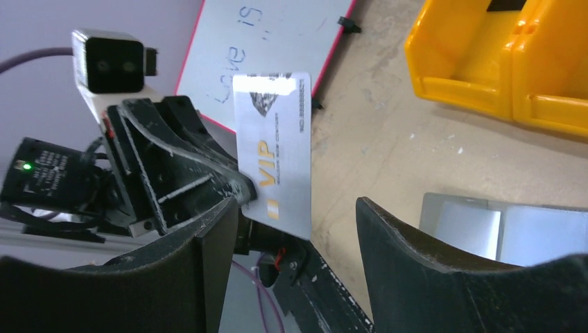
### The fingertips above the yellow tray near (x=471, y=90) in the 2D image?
no

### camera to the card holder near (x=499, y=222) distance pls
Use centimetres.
27.1

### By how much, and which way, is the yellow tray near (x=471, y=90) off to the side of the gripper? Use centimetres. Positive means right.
16.7

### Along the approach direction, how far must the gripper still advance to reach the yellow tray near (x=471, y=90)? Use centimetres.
15.9

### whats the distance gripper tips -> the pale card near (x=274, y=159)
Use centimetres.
2.8

